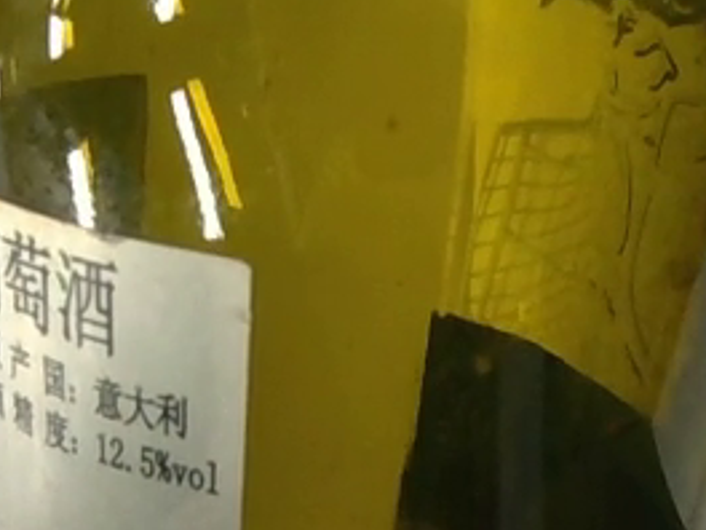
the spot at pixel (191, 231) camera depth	6.1 centimetres
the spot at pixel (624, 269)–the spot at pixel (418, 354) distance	1.4 centimetres
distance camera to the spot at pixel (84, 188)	6.3 centimetres
